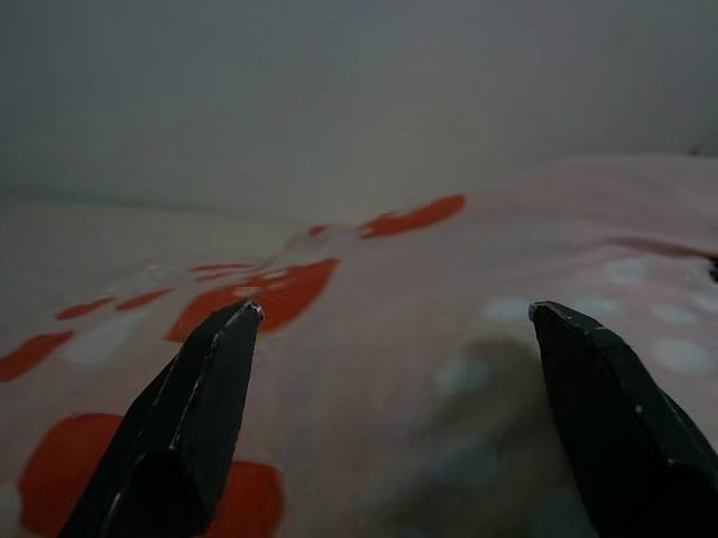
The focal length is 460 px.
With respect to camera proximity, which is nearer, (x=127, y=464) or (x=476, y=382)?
(x=127, y=464)

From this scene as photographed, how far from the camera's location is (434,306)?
0.121m

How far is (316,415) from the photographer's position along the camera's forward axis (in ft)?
0.388

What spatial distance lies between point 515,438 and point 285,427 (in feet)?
0.183

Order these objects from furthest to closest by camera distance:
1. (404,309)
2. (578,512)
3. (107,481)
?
(404,309)
(578,512)
(107,481)

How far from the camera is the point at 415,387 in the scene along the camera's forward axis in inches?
4.51

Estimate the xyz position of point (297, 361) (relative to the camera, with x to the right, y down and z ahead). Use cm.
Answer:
(-1.8, 2.6, 12.8)

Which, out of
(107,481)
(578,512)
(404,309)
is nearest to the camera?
(107,481)

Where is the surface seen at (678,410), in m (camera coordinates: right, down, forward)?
(0.050, 0.023, 0.072)

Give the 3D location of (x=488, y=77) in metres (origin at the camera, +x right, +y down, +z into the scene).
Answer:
(0.231, -0.349, 0.842)

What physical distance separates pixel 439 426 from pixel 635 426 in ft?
0.143

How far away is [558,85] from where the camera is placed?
2.826ft

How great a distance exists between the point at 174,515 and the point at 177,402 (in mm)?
17

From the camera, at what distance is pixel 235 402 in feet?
0.296

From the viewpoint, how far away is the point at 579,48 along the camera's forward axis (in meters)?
0.831

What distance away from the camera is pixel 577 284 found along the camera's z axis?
0.467 ft

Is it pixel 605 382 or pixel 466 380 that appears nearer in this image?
pixel 605 382

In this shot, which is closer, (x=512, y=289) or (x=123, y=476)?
(x=123, y=476)

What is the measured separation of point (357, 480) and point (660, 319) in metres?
0.092

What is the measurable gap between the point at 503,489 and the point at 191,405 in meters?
0.064

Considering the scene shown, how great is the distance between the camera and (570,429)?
3.47 inches

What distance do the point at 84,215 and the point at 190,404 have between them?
999 mm

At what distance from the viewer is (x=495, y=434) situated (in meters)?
0.100
